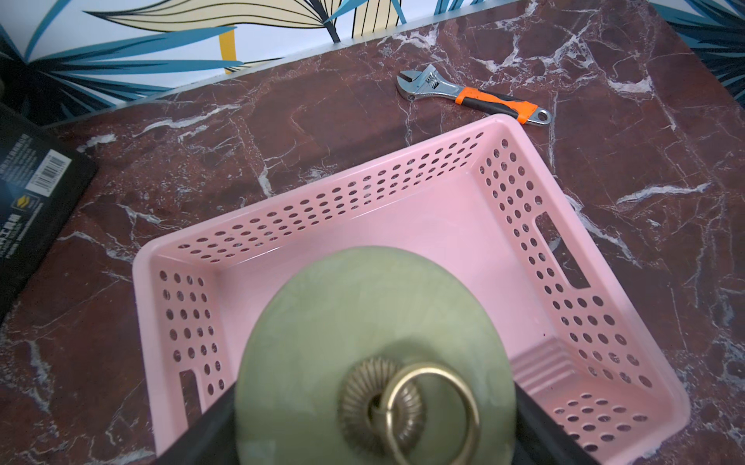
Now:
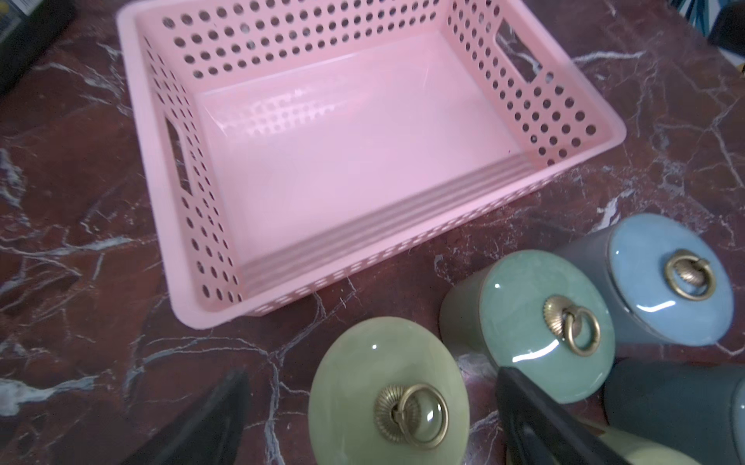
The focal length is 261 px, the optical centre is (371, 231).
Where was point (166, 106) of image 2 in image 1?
[182, 359]
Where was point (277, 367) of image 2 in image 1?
out of view
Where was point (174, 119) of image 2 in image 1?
[190, 366]
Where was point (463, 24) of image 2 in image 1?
[497, 184]
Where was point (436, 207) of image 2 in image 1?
hidden
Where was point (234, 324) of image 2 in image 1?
out of view
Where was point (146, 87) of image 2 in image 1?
[161, 366]
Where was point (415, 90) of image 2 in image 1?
[441, 253]
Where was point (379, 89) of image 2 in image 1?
hidden
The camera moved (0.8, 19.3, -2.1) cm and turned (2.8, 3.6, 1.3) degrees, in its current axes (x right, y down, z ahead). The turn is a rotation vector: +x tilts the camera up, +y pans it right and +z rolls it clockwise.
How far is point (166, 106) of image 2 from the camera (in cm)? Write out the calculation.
Match in image 1: (182, 359)
Lens distortion: small, but non-square pixels can throw off triangulation
Depth: about 20.2 cm
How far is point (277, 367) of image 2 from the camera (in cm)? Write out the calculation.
Match in image 1: out of view, so can't triangulate
Depth: about 20.7 cm
